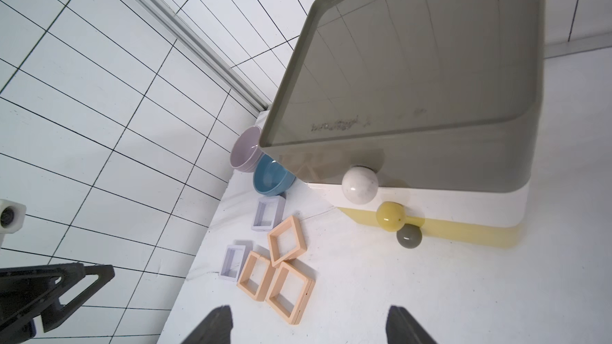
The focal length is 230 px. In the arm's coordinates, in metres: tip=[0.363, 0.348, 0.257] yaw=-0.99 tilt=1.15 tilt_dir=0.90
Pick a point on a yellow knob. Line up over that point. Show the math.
Yellow knob: pixel (390, 215)
Spot straight below the gripper: (436, 340)
Offset right in the picture ≈ 0.008 m, after correcting for the viewing angle (in raw pixels, the point is left of the landing spot)
Offset up in the picture ≈ 0.092 m
Picture right, in the arm's axes = (cos(yaw), sin(yaw)) = (cos(-0.99), sin(-0.99)) = (0.549, -0.836)
Picture up, in the arm's axes = (-sin(yaw), cos(yaw)) = (0.836, 0.549)
Move = offset right × picture right + offset up × picture up = 0.008 × (0.549, -0.836) + 0.092 × (0.836, 0.549) = (0.081, 0.044) m
Goal = tip + move = (0.363, 0.348) + (0.081, 0.044) = (0.444, 0.392) m
Distance to move = √(0.081² + 0.044²) = 0.092 m
Lined up before moving (within 0.02 m)? 0.092 ≥ 0.02, so no
